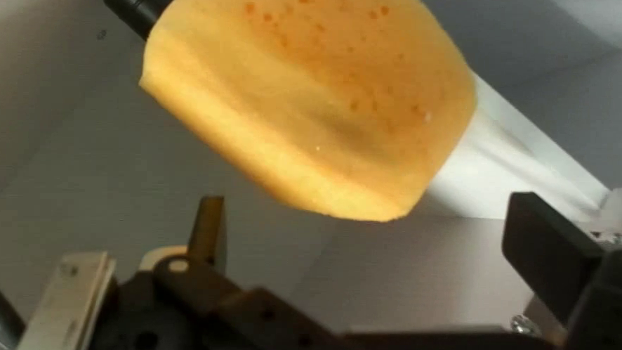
i need the depth for the cabinet at 38,83
Answer: 0.299 metres.
i need the depth for the spot at 498,62
Answer: 0.314 metres.
i need the depth for the spot at 590,325
Answer: 0.090 metres.
i need the depth for the spot at 571,240
Answer: 0.131 metres.
i need the depth for the spot at 45,312
Answer: 0.096 metres.
i need the depth for the spot at 542,349
Answer: 0.093 metres.
